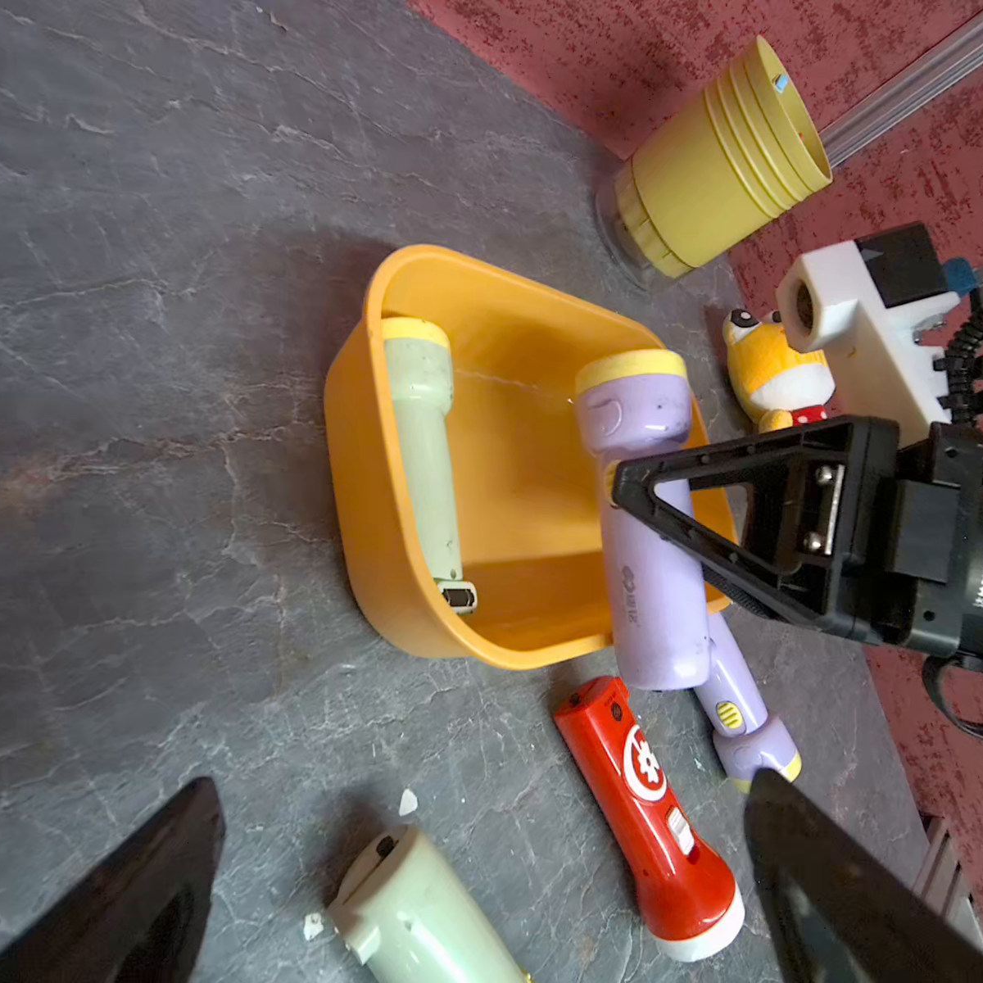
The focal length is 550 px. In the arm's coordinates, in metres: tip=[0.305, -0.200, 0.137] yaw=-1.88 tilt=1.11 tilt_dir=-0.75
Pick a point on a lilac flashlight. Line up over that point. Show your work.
Lilac flashlight: at (650, 560)
Where the gripper would land: (233, 794)
Offset right in the image: about 0.104 m
Offset up in the image: about 0.073 m
Image right, in the arm's axes = (cos(yaw), sin(yaw)) = (cos(-1.88), sin(-1.88)) = (-0.304, -0.953)
Image up, in the arm's axes = (-sin(yaw), cos(yaw)) = (0.953, -0.304)
Move = offset right * image right + offset up * image up = 0.104 * (-0.304, -0.953) + 0.073 * (0.953, -0.304) = (0.038, -0.121) m
Goal = tip + move = (0.305, -0.200) + (0.038, -0.121) = (0.343, -0.321) m
Length of the move = sqrt(0.038^2 + (-0.121)^2) = 0.127 m
Lined up to begin with (within 0.02 m)? 0.127 >= 0.02, so no
